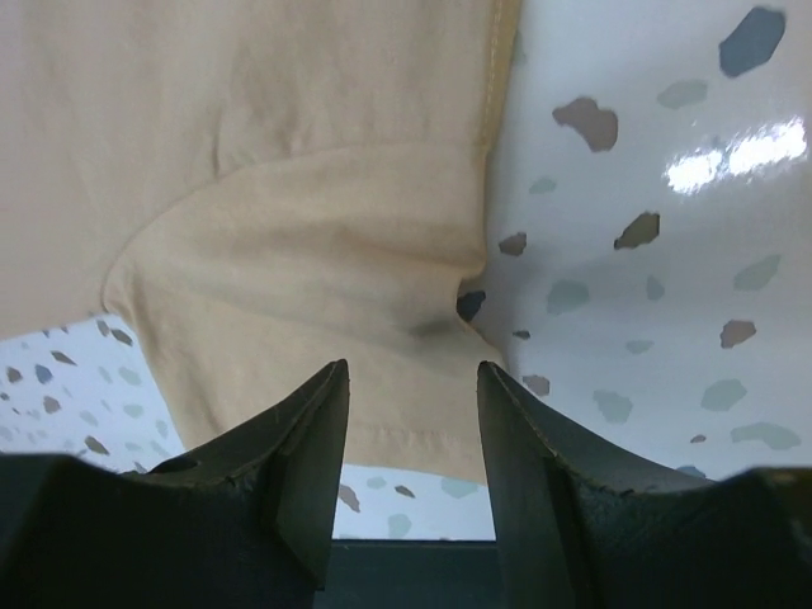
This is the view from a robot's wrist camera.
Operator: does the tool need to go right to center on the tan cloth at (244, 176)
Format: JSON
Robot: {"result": false}
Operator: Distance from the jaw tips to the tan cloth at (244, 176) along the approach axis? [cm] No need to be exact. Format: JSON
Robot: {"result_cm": 8}
